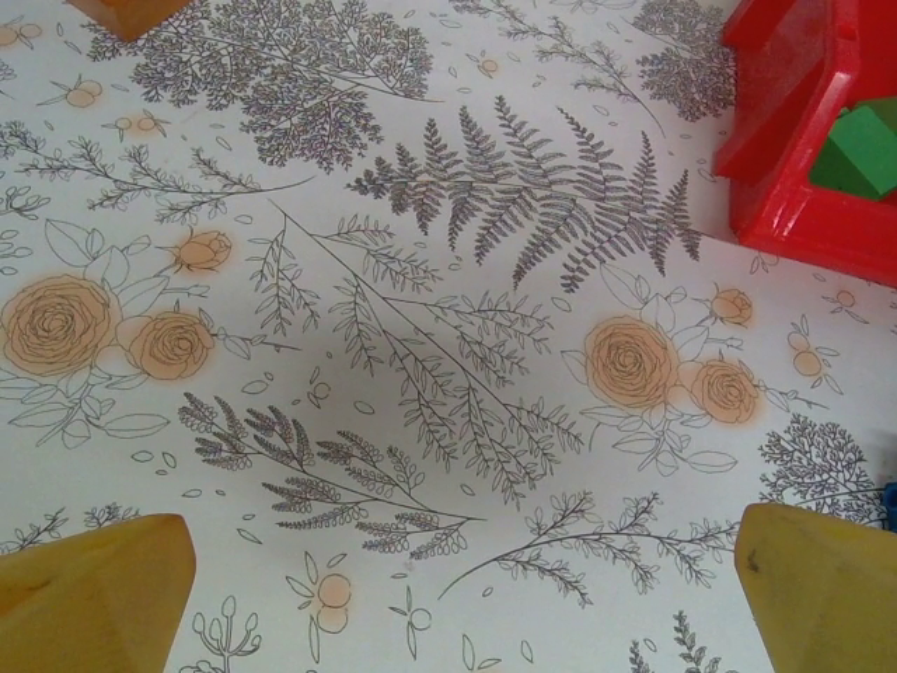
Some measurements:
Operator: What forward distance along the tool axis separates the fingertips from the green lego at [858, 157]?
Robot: ~17.4 centimeters.
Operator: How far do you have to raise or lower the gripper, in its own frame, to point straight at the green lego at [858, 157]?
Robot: 4.0 centimeters up.
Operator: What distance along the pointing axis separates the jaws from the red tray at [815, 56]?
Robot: ~15.4 centimeters.
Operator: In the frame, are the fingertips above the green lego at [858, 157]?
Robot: No.
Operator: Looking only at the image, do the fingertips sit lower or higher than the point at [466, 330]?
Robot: Lower.
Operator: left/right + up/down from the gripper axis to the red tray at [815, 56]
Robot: 13.0 centimeters to the right, 7.8 centimeters up.
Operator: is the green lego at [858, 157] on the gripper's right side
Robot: Yes.
